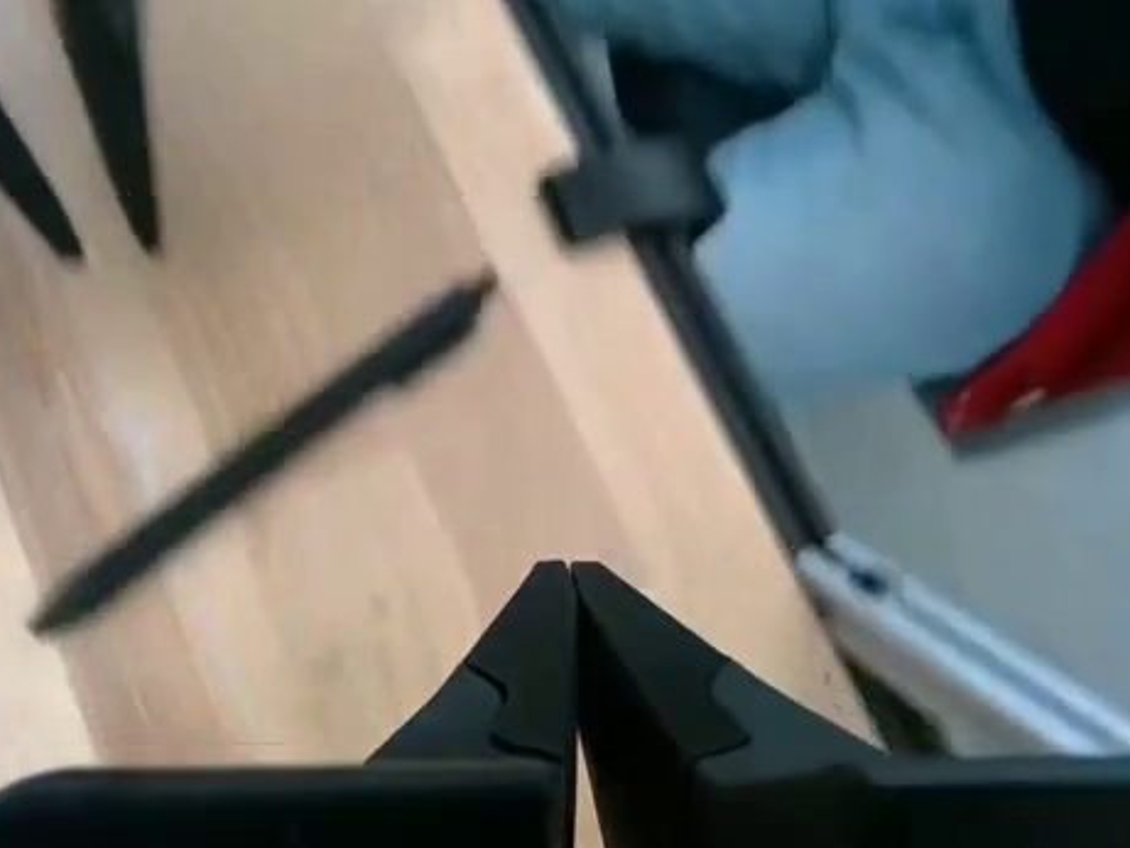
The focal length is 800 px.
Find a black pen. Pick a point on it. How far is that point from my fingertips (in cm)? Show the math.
Where the fingertips would meet: at (560, 587), depth ≈ 11.0 cm
Black pen: at (435, 332), depth ≈ 21.6 cm
Forward = object depth − fingertip depth = 21.6 − 11.0 = 10.6 cm
Right of the fingertips ≈ -2.4 cm
Down from the fingertips ≈ -5.1 cm
Distance = √(forward² + right² + down²) = √(10.6² + (-2.4)² + (-5.1)²) = 12.0 cm
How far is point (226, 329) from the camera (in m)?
0.206
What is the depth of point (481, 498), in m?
0.210
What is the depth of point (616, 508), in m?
0.219
